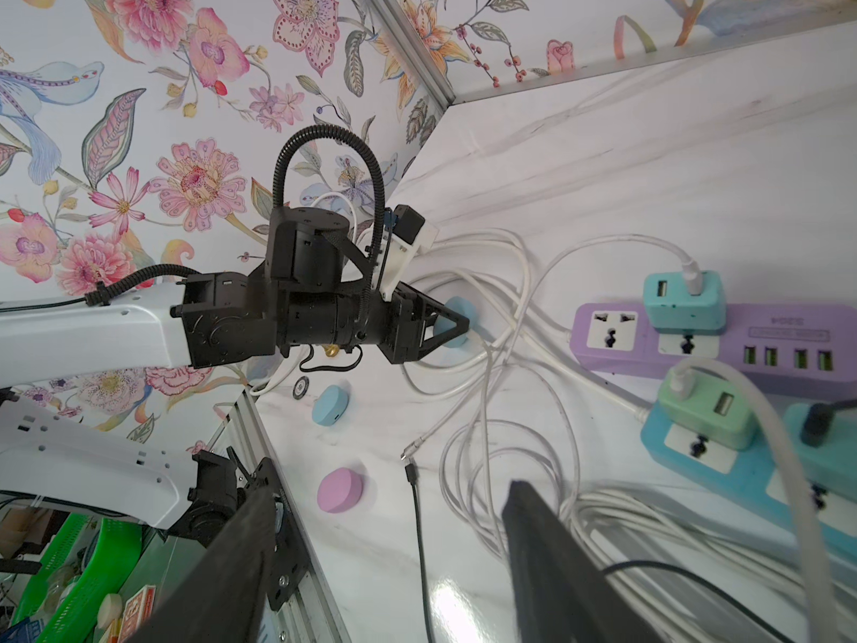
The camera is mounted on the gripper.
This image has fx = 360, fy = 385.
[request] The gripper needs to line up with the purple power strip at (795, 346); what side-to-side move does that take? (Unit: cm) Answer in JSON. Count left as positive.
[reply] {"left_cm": -25.8}
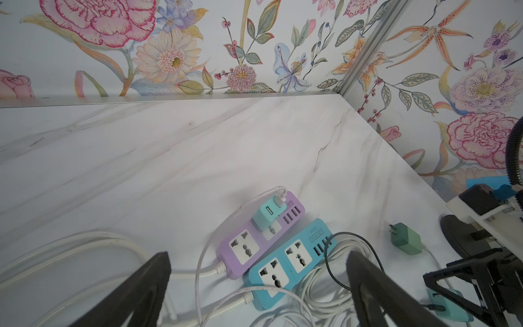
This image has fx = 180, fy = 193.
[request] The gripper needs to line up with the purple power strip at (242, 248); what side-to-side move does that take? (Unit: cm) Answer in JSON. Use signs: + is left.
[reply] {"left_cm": 2.3}
